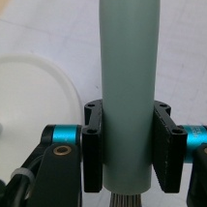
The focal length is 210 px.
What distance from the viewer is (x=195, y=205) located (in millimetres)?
70

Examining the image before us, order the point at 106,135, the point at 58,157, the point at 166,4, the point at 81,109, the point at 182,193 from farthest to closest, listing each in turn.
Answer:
the point at 166,4
the point at 81,109
the point at 182,193
the point at 106,135
the point at 58,157

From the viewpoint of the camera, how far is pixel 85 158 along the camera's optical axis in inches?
3.08

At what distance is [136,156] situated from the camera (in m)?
0.092

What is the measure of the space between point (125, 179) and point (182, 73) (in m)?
0.185

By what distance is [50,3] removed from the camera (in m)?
0.321

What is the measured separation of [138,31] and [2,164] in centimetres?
21.8

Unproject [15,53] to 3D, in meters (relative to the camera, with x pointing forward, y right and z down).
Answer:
(0.284, -0.118, -0.067)

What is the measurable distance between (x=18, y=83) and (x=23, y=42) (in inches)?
2.87

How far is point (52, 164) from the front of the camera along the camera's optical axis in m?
0.064

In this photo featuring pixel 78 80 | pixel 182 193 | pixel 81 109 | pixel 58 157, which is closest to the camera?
pixel 58 157

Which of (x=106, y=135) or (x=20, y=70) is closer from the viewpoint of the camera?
(x=106, y=135)

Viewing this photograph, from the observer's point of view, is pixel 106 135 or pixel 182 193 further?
pixel 182 193

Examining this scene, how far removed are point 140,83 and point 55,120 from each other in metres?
0.175

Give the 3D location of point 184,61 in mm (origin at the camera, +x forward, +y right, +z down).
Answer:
(249, 96, -50)

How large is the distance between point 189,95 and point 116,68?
0.589 feet

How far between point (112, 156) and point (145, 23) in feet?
0.184

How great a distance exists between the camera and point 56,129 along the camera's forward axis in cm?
8.5

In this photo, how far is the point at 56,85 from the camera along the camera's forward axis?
0.255 meters

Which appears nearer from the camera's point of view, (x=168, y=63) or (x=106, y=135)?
(x=106, y=135)

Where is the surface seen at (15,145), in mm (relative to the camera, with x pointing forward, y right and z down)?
(235, -98, 47)

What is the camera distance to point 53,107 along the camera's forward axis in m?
0.245

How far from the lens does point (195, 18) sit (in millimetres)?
268
